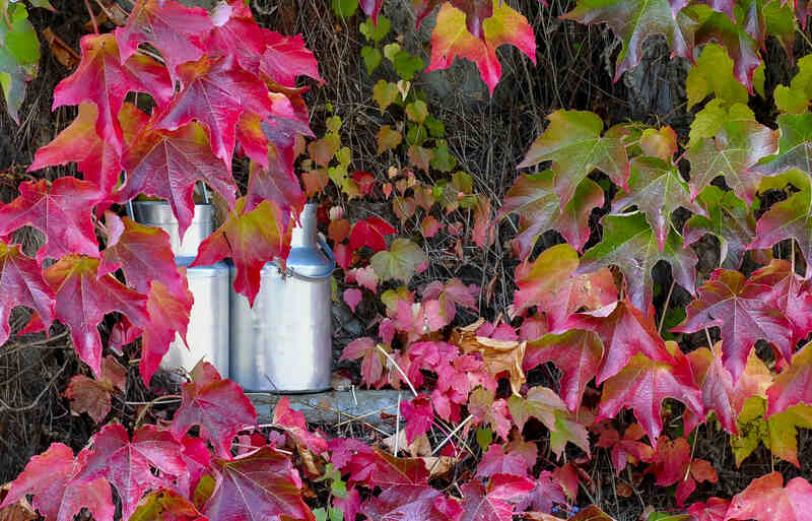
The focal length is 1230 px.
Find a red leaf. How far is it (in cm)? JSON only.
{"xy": [90, 303], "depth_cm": 126.9}
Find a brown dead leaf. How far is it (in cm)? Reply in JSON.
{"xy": [493, 352], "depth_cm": 182.6}
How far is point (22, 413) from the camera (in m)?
1.673
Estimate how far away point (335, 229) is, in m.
2.064
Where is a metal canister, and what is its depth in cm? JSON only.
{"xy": [287, 320], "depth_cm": 183.4}
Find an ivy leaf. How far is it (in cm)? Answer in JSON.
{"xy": [639, 256], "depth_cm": 140.9}
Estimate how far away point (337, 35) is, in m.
2.104
